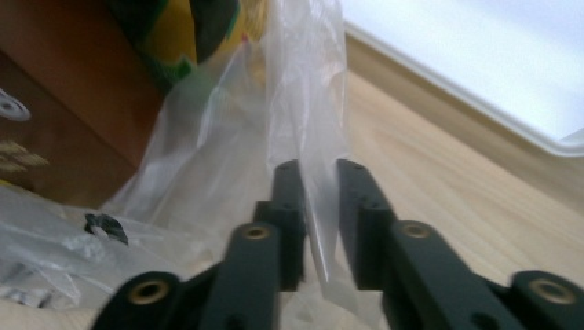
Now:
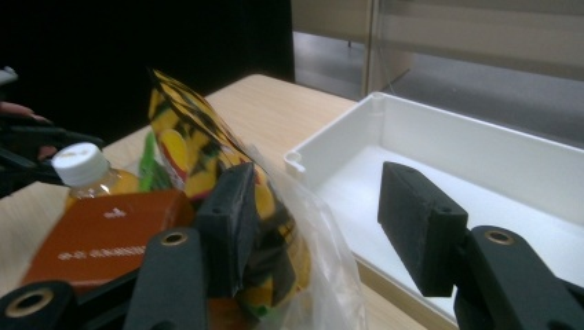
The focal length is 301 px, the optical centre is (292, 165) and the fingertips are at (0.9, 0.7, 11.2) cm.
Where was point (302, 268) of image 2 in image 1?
[254, 5]
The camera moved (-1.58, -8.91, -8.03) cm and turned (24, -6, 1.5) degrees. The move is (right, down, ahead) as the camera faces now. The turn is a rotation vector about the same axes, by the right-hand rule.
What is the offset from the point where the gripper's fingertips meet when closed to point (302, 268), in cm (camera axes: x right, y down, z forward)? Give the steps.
Match in image 1: (254, 5)
Lens distortion: small
With the camera's turn undone = (254, 5) rotated by (-24, 6, -1.5) degrees = (287, 145)
Parallax in y = 145 − 268 = -123 px
Pixels from centre = 145 − 165 = -20 px
Depth = (focal length × move down − pixels from centre × move ahead) ÷ parallax = (301 × (-8.91) − (-20) × (-8.03)) ÷ (-123) = (-2681.91 − 160.6) ÷ (-123) = -2842.51 ÷ (-123) = 23.1 cm
Right of the camera = (x − centre x) × depth ÷ focal length = (302 − 292) × 23.1 ÷ 301 = 0.8 cm
Down from the camera = (y − centre y) × depth ÷ focal length = (268 − 165) × 23.1 ÷ 301 = 7.9 cm
From the fingertips = (right, down, depth) − fingertips = (0.8, 7.9, 23.1) − (0.9, 0.7, 11.2) = (-0.1, 7.2, 11.9) cm
Would the fingertips close on that exact spot? no
